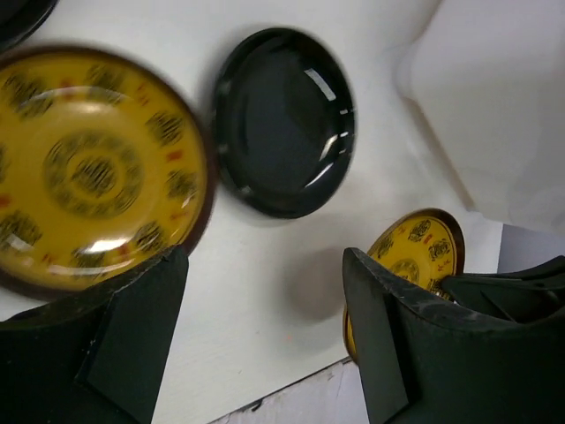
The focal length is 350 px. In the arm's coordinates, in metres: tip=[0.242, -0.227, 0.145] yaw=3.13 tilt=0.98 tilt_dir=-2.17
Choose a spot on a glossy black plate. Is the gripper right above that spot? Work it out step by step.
Glossy black plate: pixel (282, 120)
Spot straight below the gripper: (161, 223)
Offset right in the image ≈ 0.103 m
Offset up in the image ≈ 0.077 m
Image right, in the arm's axes = (cos(yaw), sin(yaw)) = (cos(3.13), sin(3.13)) = (-1.000, 0.012)
Image up, in the arm's axes = (-sin(yaw), cos(yaw)) = (-0.012, -1.000)
Move = offset right × image right + offset up × image up = 0.103 × (-1.000, 0.012) + 0.077 × (-0.012, -1.000) = (-0.104, -0.076) m
Target = tip + move = (0.242, -0.227) + (-0.104, -0.076) = (0.138, -0.303) m
Length of the move = √((-0.104)² + (-0.076)²) = 0.129 m
Lined up (within 0.02 m)? 0.129 ≥ 0.02, so no
